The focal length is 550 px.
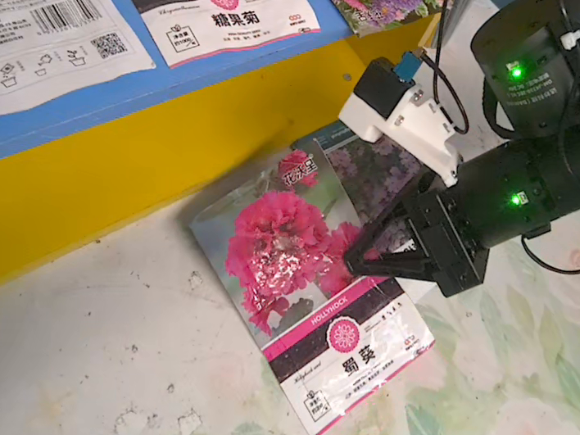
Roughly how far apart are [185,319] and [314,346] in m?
0.10

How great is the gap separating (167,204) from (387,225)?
0.17 meters

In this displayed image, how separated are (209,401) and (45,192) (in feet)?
0.59

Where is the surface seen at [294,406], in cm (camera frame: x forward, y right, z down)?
(41.2, 0.7, 12.2)

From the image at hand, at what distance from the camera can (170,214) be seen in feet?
1.47

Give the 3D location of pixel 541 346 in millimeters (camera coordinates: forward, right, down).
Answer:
(482, 227, 108)

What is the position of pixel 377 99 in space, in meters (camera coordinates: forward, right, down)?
(0.362, 0.060, -0.074)

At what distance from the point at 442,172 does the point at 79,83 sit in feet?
0.73

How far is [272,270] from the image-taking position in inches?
17.48

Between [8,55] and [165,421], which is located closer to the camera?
[8,55]

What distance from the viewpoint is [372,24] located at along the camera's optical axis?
0.39 meters

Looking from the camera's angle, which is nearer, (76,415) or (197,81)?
(197,81)

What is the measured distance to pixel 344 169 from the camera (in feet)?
1.63

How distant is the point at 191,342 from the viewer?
0.41 m

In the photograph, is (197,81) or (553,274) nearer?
(197,81)

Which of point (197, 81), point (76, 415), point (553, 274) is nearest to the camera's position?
point (197, 81)

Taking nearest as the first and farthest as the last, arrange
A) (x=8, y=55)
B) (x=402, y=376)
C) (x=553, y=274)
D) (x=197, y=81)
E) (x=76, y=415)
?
(x=8, y=55), (x=197, y=81), (x=76, y=415), (x=402, y=376), (x=553, y=274)

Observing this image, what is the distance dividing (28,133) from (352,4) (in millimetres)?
231

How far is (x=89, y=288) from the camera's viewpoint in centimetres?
41.4

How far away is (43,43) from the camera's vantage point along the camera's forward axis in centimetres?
31.1

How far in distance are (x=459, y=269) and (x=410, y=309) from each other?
12.7cm

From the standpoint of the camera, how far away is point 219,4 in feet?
1.18

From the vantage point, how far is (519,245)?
20.59 inches
